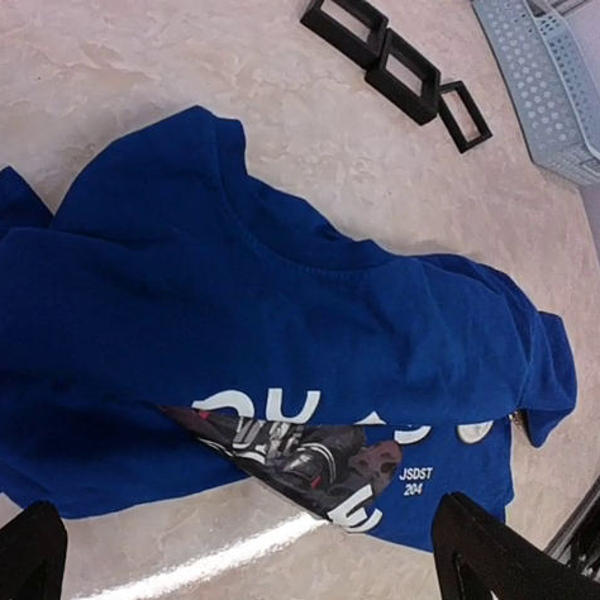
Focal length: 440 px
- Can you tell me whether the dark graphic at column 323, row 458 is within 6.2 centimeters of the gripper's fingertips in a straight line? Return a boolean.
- false
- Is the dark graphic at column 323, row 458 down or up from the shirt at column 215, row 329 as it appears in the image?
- down
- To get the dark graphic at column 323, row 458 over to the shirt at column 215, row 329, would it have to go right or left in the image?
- left
